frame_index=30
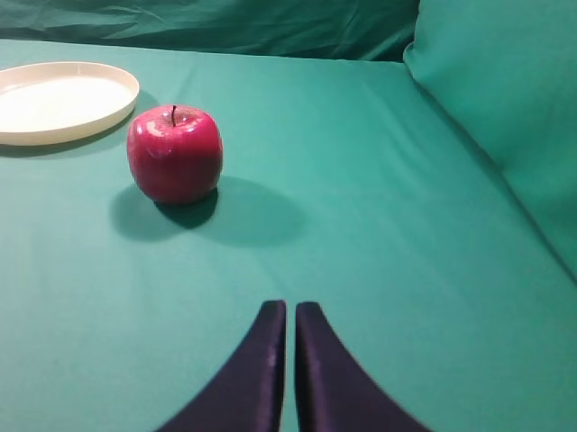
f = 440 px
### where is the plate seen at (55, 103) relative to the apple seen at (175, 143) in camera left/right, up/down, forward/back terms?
left by 17.8cm, up by 7.1cm and forward by 17.5cm

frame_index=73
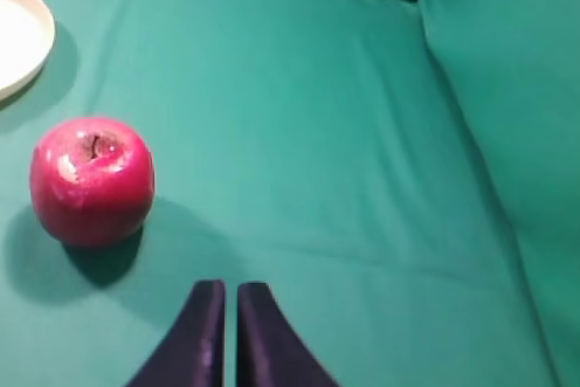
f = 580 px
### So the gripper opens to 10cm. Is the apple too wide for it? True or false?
false

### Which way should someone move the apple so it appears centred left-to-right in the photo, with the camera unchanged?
right

